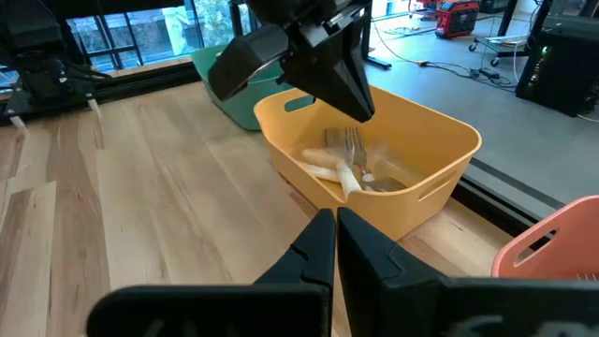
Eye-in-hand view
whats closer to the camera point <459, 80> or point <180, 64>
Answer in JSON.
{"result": "point <180, 64>"}
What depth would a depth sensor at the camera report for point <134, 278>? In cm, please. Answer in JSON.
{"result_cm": 25.2}
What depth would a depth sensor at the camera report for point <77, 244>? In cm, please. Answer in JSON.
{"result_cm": 28.4}
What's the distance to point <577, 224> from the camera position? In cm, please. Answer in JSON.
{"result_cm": 20.1}
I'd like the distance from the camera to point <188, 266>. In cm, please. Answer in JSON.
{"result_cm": 26.0}
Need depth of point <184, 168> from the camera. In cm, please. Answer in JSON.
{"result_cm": 37.6}
